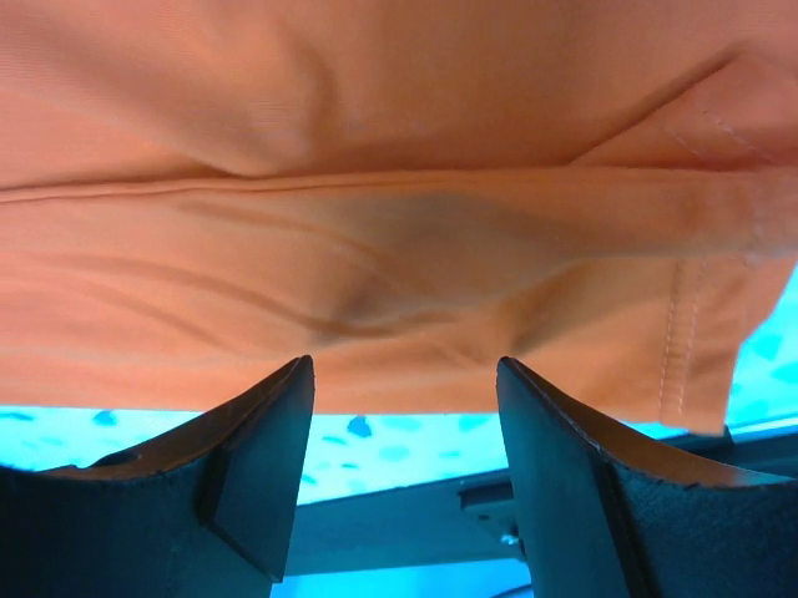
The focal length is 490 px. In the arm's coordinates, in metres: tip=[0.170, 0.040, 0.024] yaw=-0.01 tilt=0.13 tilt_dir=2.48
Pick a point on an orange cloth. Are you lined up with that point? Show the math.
Orange cloth: at (408, 192)
Spot straight below the gripper: (408, 334)
Gap right in the image ≈ 0.000 m
Gap up in the image ≈ 0.055 m
Image right, in the arm's axes = (cos(yaw), sin(yaw)) = (cos(-0.01), sin(-0.01)) = (1.000, -0.010)
Image up, in the arm's axes = (-sin(yaw), cos(yaw)) = (0.010, 1.000)
Move = gap right * image right + gap up * image up = 0.000 * (1.000, -0.010) + 0.055 * (0.010, 1.000) = (0.001, 0.055) m
Goal = tip + move = (0.170, 0.040) + (0.001, 0.055) = (0.171, 0.095) m
Length of the move = sqrt(0.001^2 + 0.055^2) = 0.055 m
Lined up (within 0.02 m)? 0.055 >= 0.02, so no
